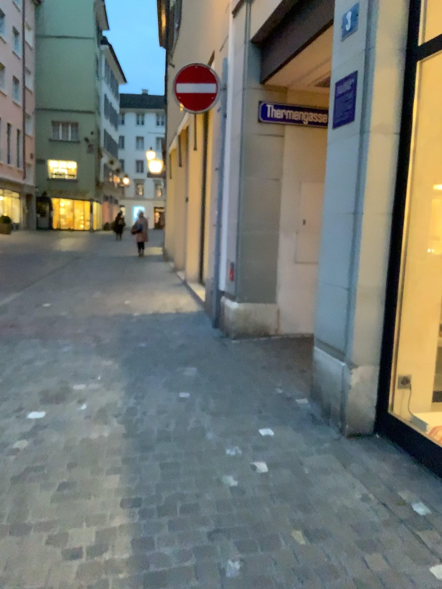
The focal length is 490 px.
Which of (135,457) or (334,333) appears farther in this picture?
(334,333)

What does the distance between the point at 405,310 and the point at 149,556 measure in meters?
1.91

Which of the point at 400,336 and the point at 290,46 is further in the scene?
the point at 290,46

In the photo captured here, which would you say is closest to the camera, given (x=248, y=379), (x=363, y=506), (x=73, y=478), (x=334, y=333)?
(x=363, y=506)

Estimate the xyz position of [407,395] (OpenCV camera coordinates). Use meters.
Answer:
(1.13, 0.65, 2.97)

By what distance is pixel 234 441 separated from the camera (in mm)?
2857

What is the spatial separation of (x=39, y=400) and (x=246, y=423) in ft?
4.82

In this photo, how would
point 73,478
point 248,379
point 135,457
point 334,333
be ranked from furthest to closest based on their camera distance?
point 248,379 > point 334,333 > point 135,457 > point 73,478

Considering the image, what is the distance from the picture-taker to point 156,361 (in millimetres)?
4410

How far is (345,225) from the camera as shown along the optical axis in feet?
9.94

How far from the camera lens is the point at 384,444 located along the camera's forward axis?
2850 millimetres

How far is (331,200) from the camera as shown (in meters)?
3.06

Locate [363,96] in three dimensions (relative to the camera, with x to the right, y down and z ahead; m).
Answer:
(0.80, -1.07, 2.76)

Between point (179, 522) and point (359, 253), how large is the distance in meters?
1.70

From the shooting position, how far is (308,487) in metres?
2.38

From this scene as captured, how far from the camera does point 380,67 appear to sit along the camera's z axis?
2.69 m

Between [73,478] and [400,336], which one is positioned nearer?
[73,478]

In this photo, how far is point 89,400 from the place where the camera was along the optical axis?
11.4ft

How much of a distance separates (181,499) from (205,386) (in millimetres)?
1552

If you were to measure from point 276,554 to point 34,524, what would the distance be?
1.00 metres

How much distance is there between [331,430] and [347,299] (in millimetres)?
815

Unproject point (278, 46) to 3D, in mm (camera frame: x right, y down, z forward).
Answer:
(503, -2084, 4254)

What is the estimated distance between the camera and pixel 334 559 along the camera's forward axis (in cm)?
187
